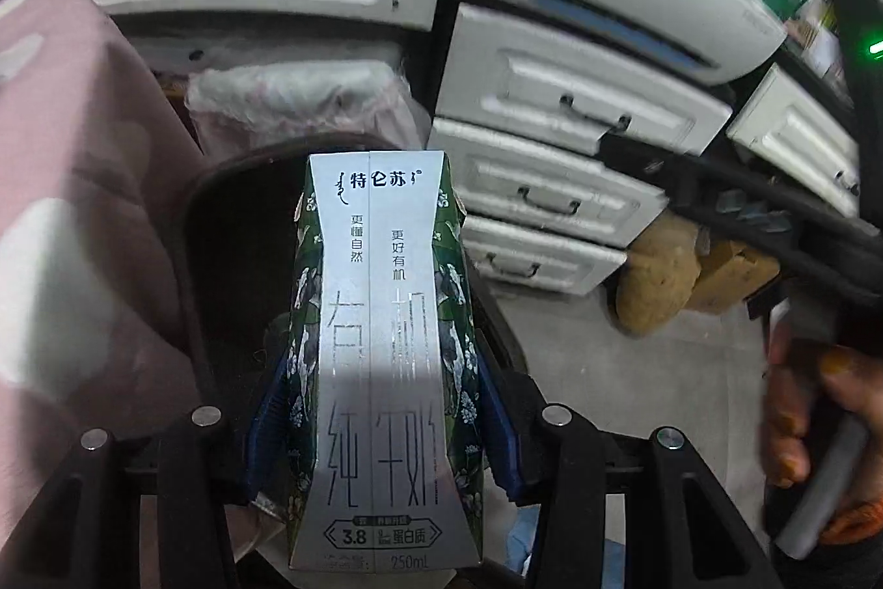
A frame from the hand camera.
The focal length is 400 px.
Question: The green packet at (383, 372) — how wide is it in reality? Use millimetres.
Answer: My estimate is 48 millimetres.

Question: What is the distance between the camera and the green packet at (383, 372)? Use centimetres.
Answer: Around 9.0 centimetres.

